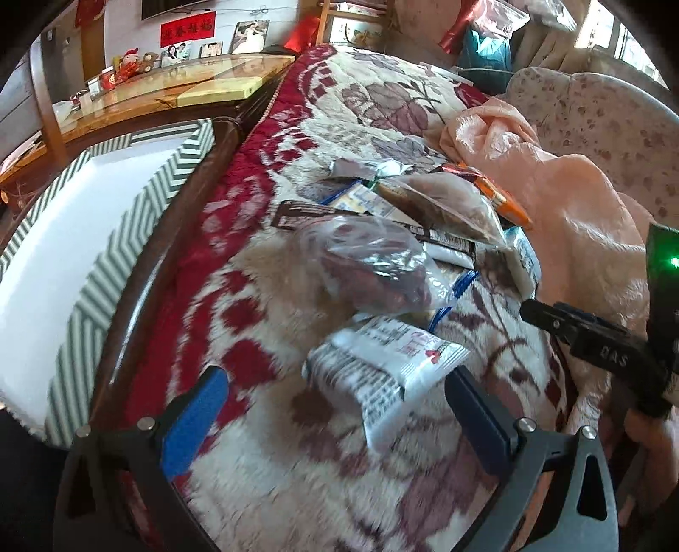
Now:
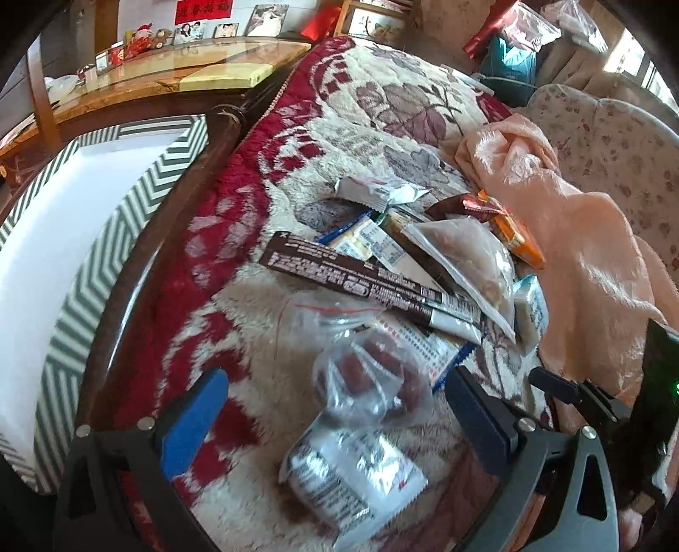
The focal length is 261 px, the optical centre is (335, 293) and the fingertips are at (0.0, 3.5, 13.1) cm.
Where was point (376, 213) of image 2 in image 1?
[366, 181]
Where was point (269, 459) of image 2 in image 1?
[286, 391]
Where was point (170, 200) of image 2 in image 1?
[186, 189]
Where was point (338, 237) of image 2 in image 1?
[335, 200]
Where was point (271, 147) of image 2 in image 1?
[270, 144]
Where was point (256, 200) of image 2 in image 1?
[262, 185]
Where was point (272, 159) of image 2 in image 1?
[272, 153]
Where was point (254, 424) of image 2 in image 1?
[272, 360]
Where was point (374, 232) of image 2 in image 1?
[366, 194]
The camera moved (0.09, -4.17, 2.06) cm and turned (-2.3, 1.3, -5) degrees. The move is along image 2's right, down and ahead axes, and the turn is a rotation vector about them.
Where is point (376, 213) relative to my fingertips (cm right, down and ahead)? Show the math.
Same point in image 1: (366, 181)
Lens distortion: too large to triangulate
Estimated depth ~ 18.1 cm
Right of the camera ~ 2.9 cm
Down from the camera ~ -5.8 cm
From the fingertips = (right, down, depth) - fingertips = (2.9, -5.8, 18.1) - (0.0, 3.5, 13.1) = (2.9, -9.3, 5.0) cm
Would the fingertips close on that exact spot? no
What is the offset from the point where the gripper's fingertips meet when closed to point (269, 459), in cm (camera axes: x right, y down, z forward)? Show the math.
Same point in image 1: (286, 391)
Lens distortion: too large to triangulate
Estimated depth ~ 11.6 cm
Right of the camera ~ -3.5 cm
Down from the camera ~ 8.9 cm
From the fingertips = (right, down, depth) - fingertips = (-3.5, 8.9, 11.6) - (0.0, 3.5, 13.1) = (-3.5, 5.4, -1.5) cm
Would the fingertips close on that exact spot? no
